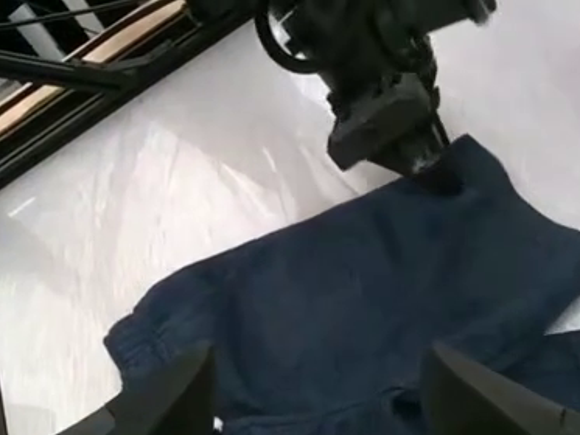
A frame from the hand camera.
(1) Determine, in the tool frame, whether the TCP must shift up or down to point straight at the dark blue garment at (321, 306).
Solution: down
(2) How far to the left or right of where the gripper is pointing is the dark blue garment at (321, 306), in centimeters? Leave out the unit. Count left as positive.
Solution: -2.3
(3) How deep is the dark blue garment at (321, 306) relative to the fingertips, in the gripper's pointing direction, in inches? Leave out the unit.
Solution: 9.0
